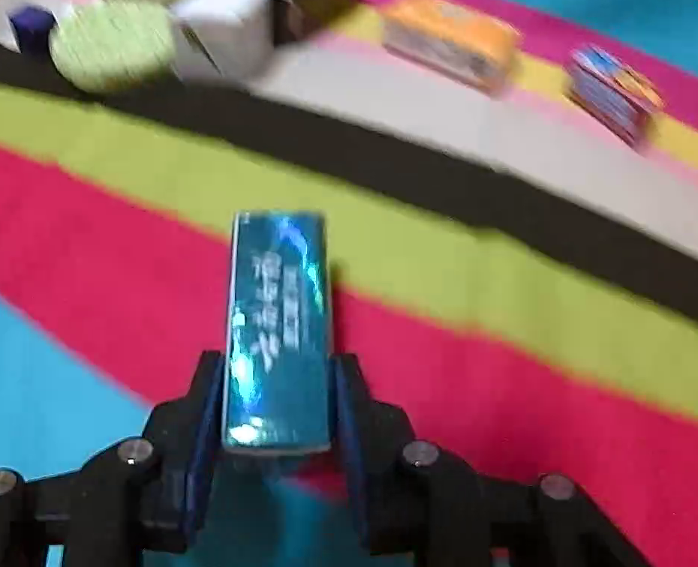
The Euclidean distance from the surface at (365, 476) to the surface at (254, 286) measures 5.5 centimetres.
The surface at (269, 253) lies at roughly 11.7 centimetres from the camera.
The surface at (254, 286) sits 11.2 centimetres from the camera.
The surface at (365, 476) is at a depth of 7.7 centimetres.
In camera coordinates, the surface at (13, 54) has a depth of 23.9 centimetres.
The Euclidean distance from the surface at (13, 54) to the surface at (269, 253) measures 29.4 centimetres.
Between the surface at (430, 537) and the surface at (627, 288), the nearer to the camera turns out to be the surface at (430, 537).
